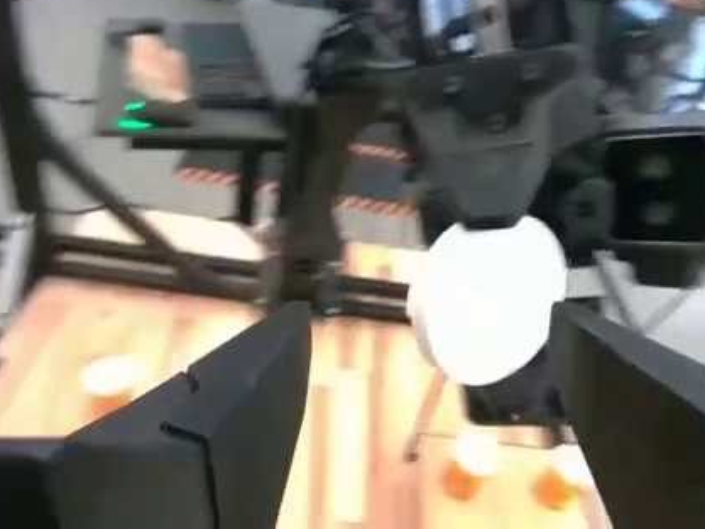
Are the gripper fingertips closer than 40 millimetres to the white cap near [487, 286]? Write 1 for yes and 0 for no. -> 1
